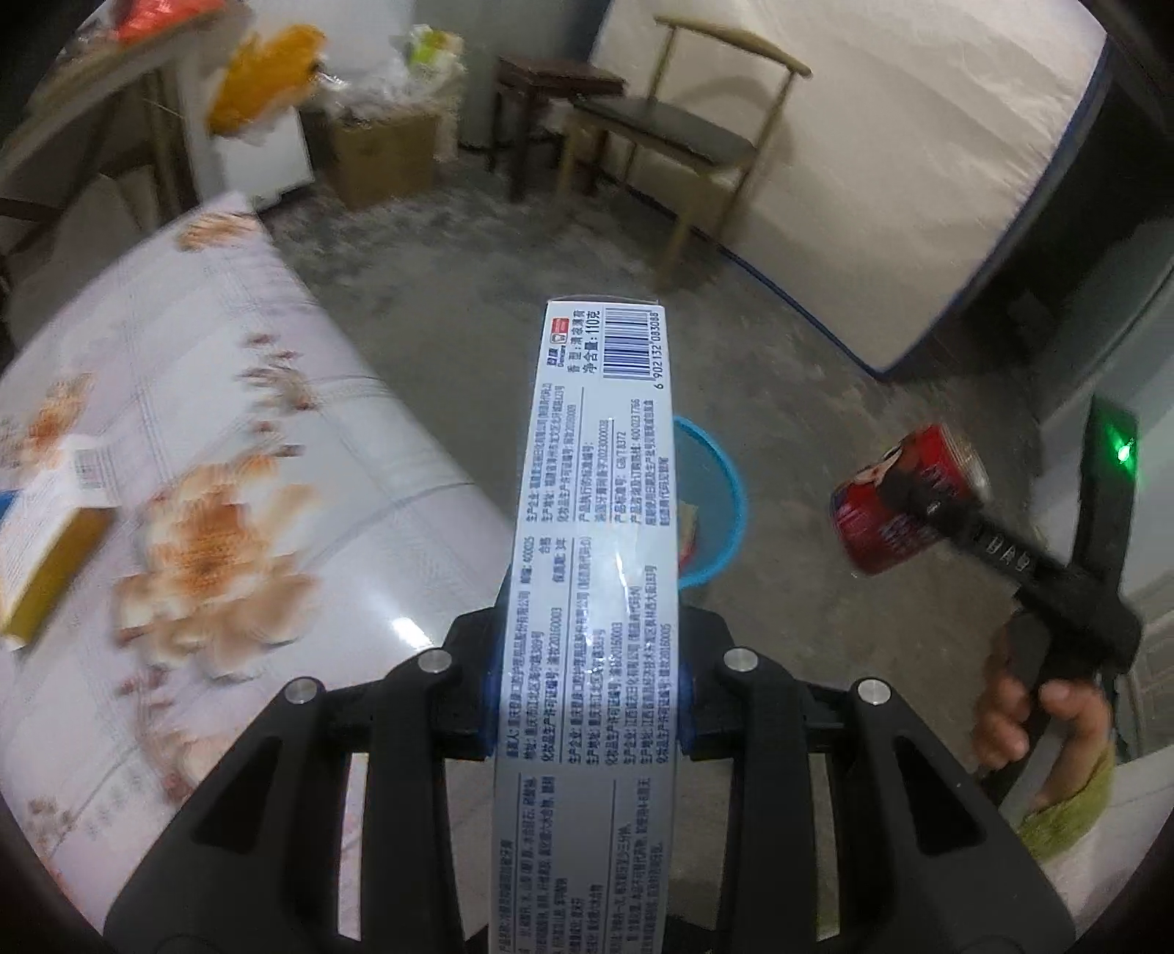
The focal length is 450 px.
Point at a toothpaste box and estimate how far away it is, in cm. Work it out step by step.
Position in the image: (599, 514)
Edges: (503, 624), (678, 630)
Span in pixels = sqrt((678 - 503)^2 + (630 - 624)^2) = 175 px
Physical span: about 3.3 cm
Distance = focal length * physical span / span in pixels = 450 * 3.3 / 175 = 8.5 cm
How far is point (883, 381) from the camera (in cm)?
115.6
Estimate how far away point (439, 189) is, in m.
1.18
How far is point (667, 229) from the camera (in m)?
1.29
